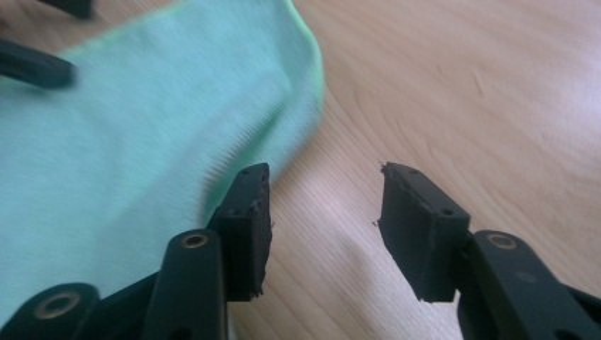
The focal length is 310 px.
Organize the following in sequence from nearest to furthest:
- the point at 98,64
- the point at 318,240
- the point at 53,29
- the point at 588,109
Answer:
the point at 318,240, the point at 588,109, the point at 98,64, the point at 53,29

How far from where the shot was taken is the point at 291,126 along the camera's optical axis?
168mm

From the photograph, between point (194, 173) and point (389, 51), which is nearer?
point (194, 173)

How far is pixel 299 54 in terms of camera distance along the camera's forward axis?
0.626 feet

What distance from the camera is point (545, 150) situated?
166mm

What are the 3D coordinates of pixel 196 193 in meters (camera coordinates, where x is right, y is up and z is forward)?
(-0.049, -0.011, 0.146)

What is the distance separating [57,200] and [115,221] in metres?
0.050

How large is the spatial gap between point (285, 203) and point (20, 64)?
0.571 ft

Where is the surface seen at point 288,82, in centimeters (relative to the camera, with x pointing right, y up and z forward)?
(-0.7, 5.2, 18.3)

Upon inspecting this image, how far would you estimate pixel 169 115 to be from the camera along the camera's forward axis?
183 mm

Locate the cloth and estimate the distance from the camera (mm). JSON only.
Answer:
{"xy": [141, 142], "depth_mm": 175}

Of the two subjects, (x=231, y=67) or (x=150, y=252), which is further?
(x=231, y=67)

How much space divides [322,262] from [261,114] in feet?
0.278

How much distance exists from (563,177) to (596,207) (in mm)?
19

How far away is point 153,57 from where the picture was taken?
8.19 inches

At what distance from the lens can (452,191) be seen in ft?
0.521

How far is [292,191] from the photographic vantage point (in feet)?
0.538

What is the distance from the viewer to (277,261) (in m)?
0.149
